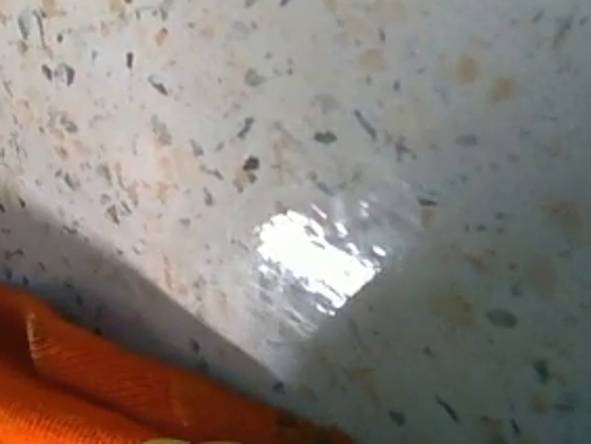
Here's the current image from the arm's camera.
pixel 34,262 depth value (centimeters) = 12.1
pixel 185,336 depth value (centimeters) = 10.4
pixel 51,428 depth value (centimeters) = 10.6
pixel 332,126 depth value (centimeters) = 8.1
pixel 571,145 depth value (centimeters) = 6.8
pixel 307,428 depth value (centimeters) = 9.5
